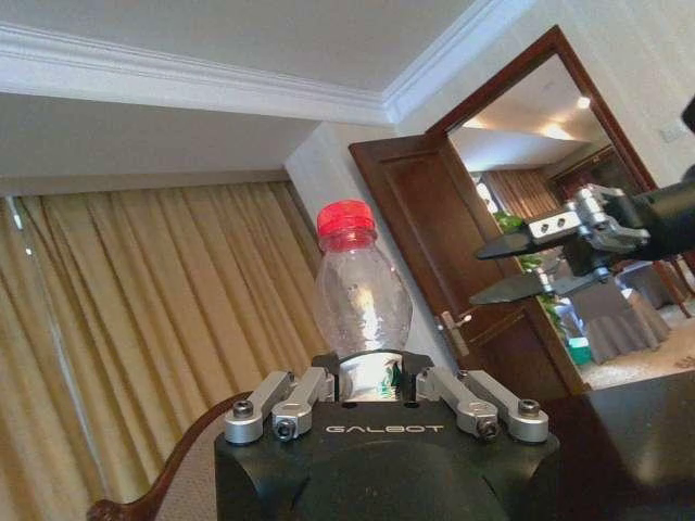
> Depth of pixel (158, 173) from the viewer, in feet? Round it. Don't use digits.
Seven feet
> Give the depth of pixel (508, 332) relative to the camera. Use feet. Round it. Don't use digits.
Eight feet
> please estimate depth for pixel (101, 258)
Use feet. Round it. Don't use digits.
Seven feet
